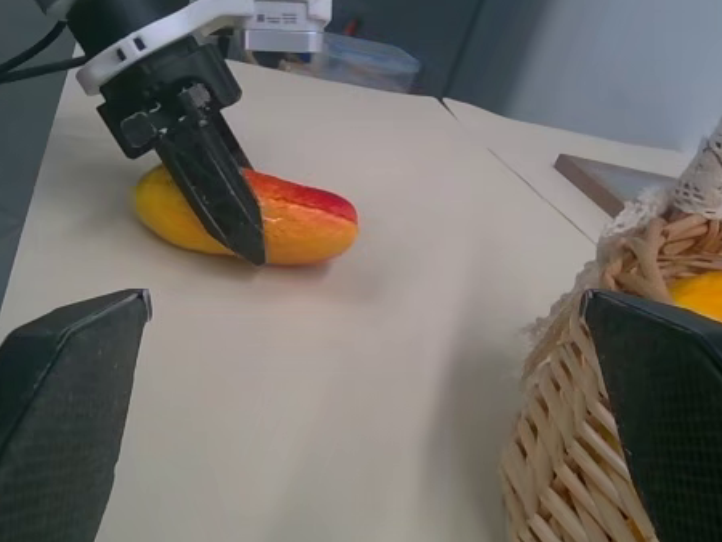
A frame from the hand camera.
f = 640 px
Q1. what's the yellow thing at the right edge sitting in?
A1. a wicker basket

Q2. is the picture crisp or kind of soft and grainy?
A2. a bit soft and grainy

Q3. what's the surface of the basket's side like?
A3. it has a woven pattern of light tan strips.

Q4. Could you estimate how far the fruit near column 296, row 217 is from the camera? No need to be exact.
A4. around 12 inches

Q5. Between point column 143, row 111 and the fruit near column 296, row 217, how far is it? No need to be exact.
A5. around 3 inches

